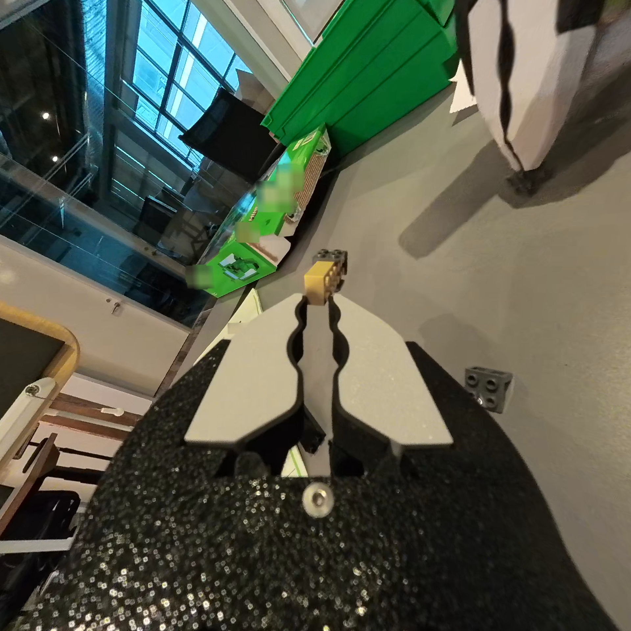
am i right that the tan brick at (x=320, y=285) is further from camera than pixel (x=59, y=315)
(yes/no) No.
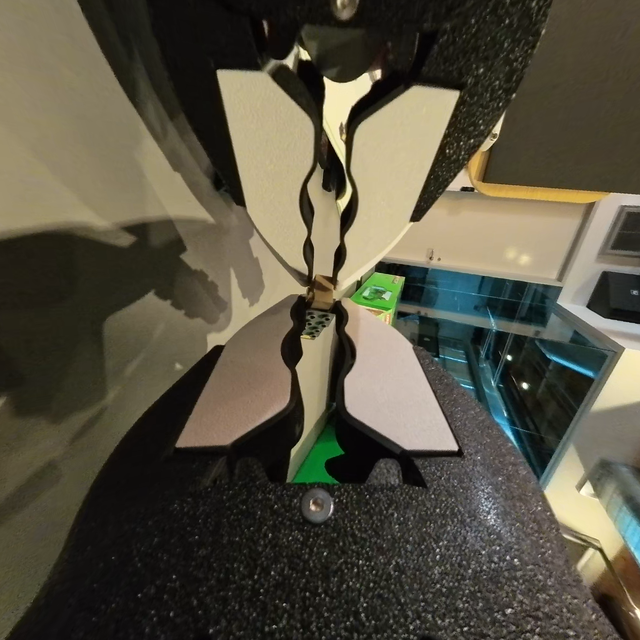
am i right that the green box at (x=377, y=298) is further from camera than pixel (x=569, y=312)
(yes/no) No.
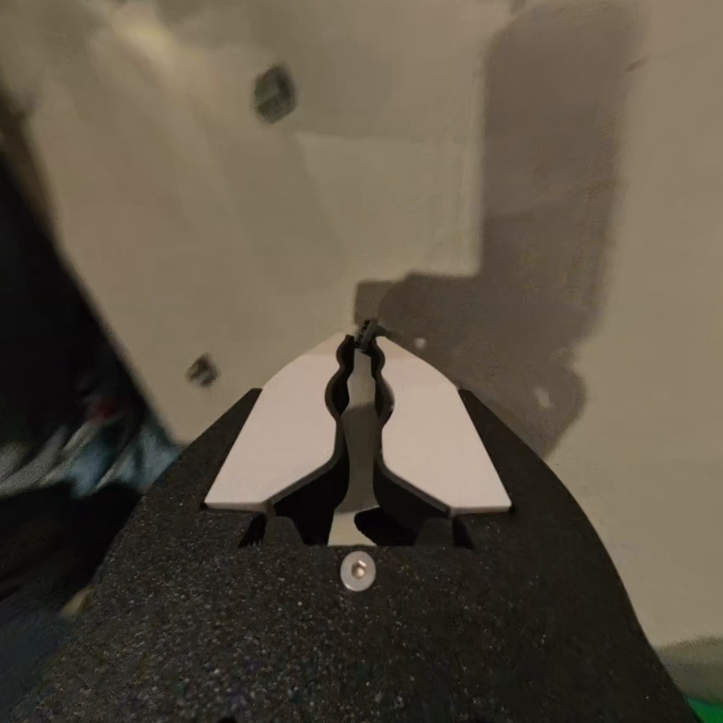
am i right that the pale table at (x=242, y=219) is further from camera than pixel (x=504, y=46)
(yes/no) Yes.
